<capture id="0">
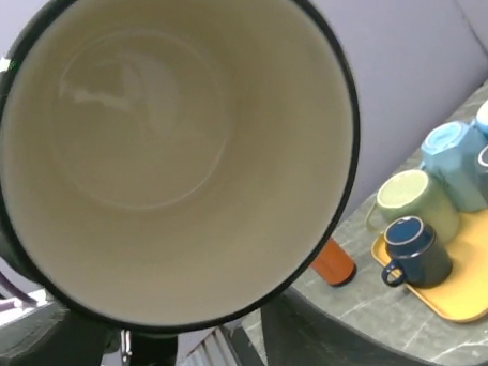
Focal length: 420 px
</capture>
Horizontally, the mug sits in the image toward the right.
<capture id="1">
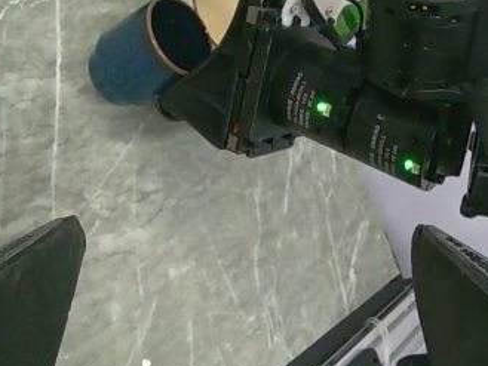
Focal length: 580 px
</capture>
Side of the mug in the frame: left.
